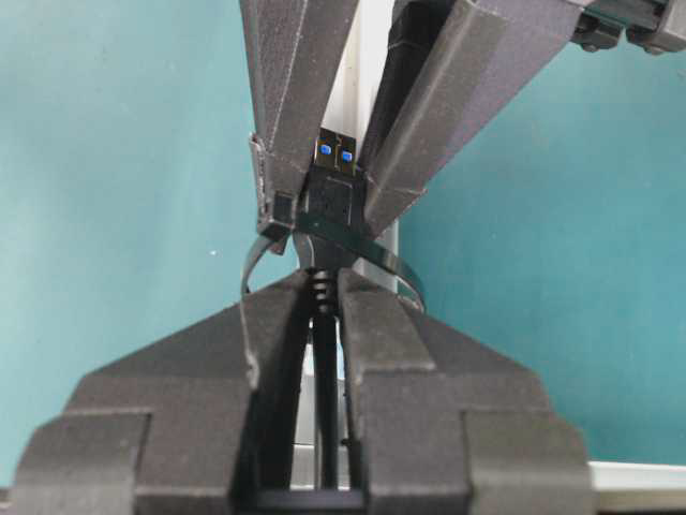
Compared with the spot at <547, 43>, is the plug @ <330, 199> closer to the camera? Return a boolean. False
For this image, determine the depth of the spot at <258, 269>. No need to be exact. 0.23 m.
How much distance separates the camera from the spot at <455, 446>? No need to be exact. 0.07 m.
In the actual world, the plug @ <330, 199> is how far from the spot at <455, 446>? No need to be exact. 0.10 m.
